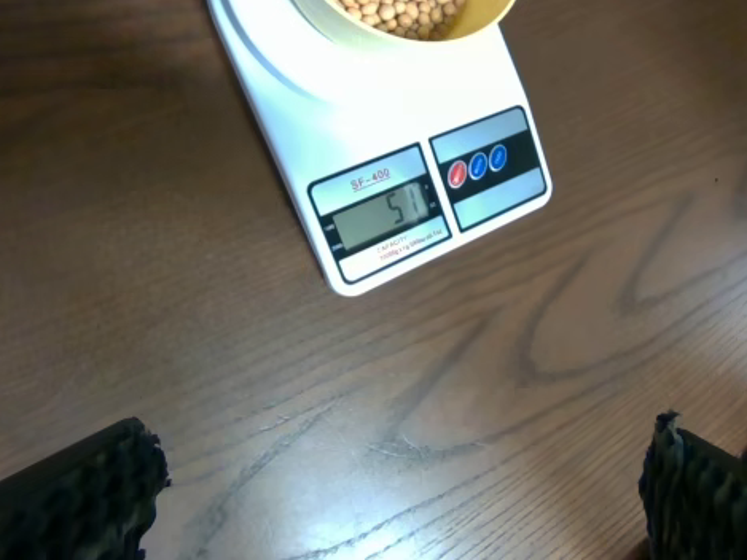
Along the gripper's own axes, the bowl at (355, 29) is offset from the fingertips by 21 mm left, 69 mm up and 162 mm forward.
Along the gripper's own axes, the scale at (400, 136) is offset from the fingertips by 4 mm left, 17 mm up and 208 mm forward.
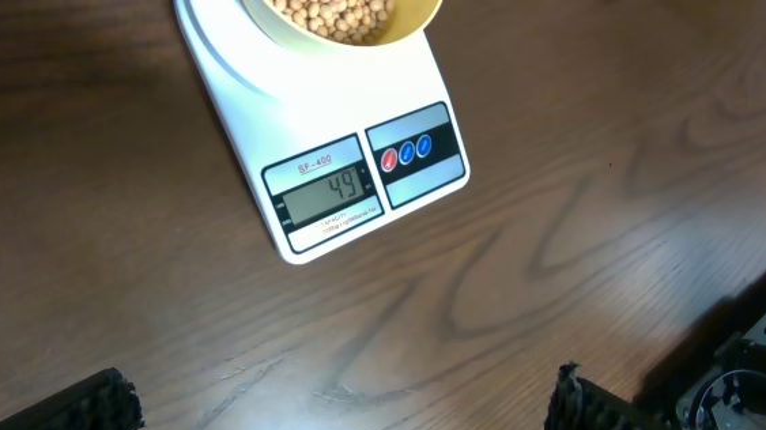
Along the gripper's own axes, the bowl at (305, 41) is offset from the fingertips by 20 mm left, 67 mm up and 164 mm forward.
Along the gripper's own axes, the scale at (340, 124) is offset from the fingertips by 4 mm left, 19 mm up and 208 mm forward.
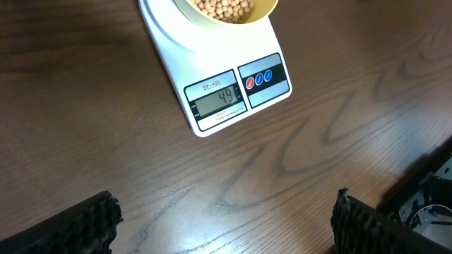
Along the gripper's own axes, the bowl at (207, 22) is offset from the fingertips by 19 mm left, 66 mm up and 166 mm forward.
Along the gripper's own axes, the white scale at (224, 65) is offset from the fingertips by 4 mm left, 17 mm up and 208 mm forward.
